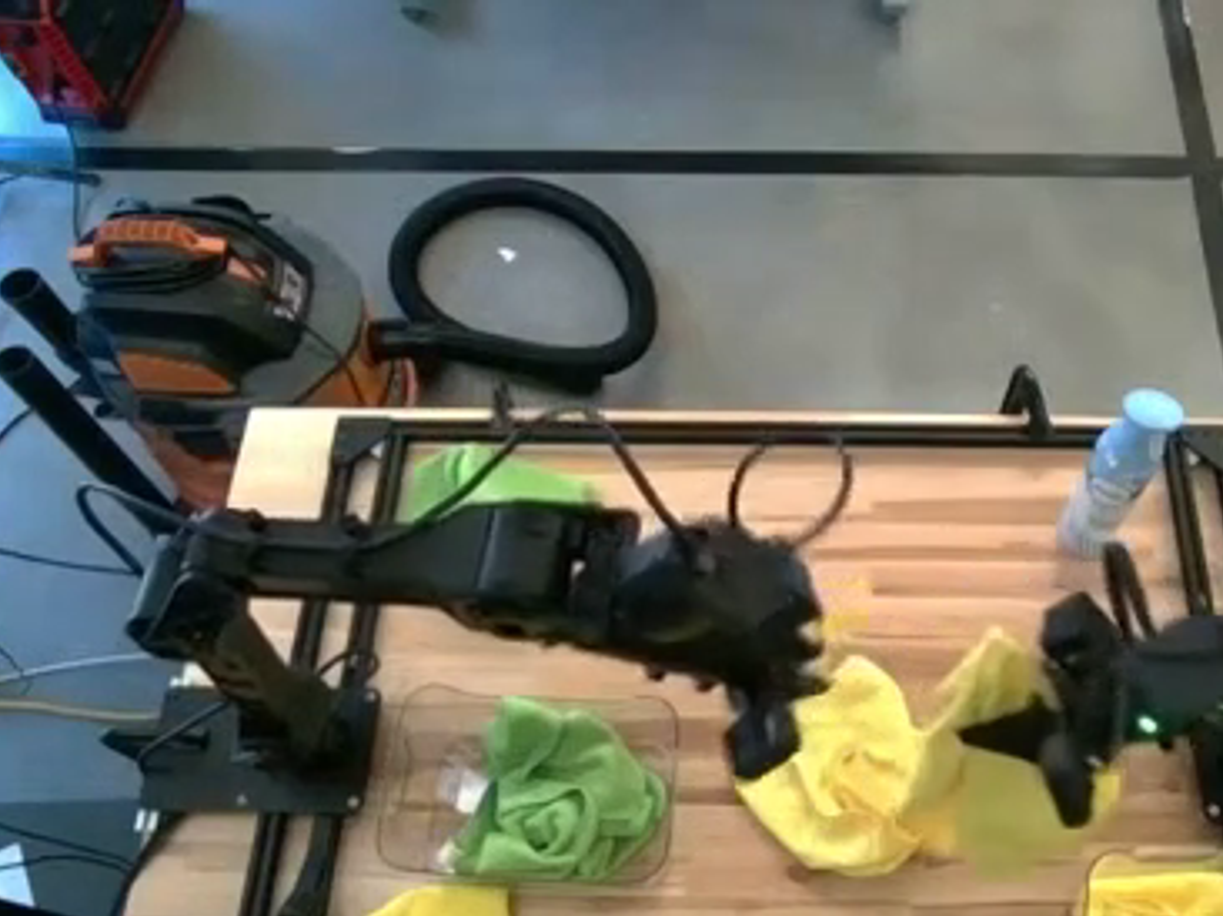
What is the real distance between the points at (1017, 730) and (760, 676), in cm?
19.6
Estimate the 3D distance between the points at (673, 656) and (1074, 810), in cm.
27.1
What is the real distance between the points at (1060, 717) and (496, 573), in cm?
39.5
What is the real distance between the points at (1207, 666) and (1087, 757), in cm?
9.7
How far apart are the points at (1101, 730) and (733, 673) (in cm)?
25.0
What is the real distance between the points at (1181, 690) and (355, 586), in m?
0.480
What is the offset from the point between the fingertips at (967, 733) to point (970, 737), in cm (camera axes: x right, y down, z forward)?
0.1, 0.2, -0.6
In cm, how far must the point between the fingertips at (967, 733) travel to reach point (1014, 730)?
4.2
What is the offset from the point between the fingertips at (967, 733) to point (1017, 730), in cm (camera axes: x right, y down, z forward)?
2.9, -0.6, -3.3
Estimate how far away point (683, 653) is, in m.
0.660
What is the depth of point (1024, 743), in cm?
75.6
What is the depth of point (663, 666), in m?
0.665
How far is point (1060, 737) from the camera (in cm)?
68.2
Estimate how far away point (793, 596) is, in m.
0.647
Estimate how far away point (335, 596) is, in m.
0.625
